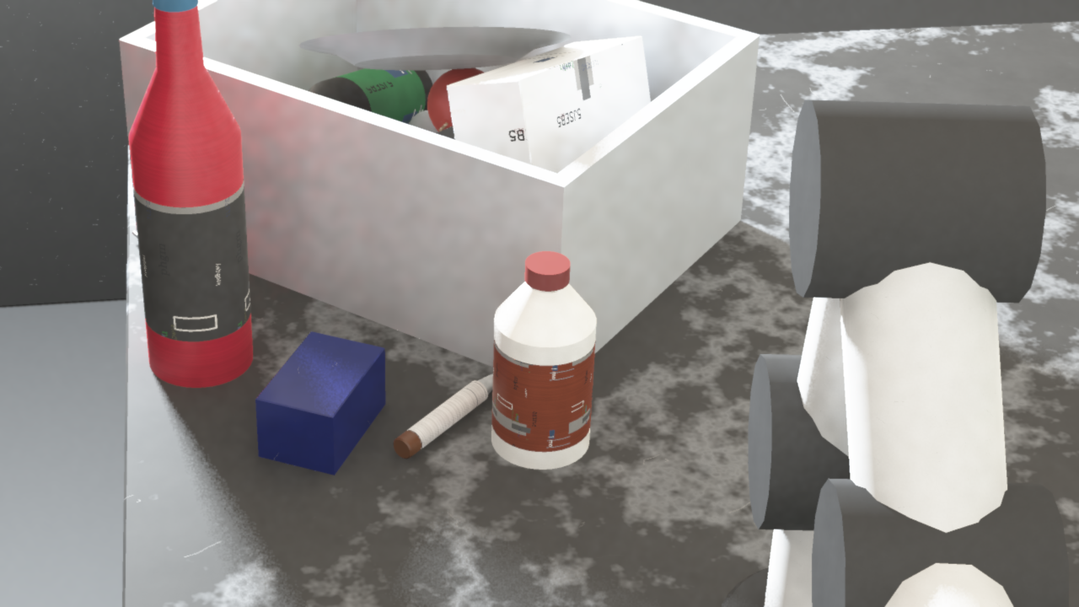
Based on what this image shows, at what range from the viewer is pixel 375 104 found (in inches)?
65.40

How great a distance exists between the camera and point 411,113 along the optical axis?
1.713m

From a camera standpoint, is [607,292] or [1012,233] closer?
[1012,233]

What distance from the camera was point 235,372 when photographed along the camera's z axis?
1.424m

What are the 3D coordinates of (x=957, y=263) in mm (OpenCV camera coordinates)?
(197, -19, 924)

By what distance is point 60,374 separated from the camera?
2876mm

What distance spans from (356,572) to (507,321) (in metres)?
0.194

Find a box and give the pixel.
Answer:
[321,402]

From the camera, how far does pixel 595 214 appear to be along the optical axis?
1.394 metres

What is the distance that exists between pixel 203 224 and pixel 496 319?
21.3 centimetres

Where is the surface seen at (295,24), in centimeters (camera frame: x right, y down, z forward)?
(-20.9, -23.9, 167.7)

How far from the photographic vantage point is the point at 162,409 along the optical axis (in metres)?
1.392

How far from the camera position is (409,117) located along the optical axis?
171.3cm

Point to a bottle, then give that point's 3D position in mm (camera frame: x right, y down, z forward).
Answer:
(190, 213), at (-238, -61, 1338)

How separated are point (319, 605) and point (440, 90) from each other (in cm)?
52.4

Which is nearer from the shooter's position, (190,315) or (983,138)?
(983,138)

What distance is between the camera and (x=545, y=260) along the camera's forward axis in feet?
4.269

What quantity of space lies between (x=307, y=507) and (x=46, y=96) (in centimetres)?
169.5

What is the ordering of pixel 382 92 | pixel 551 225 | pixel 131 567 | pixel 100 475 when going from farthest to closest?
pixel 100 475 → pixel 382 92 → pixel 551 225 → pixel 131 567
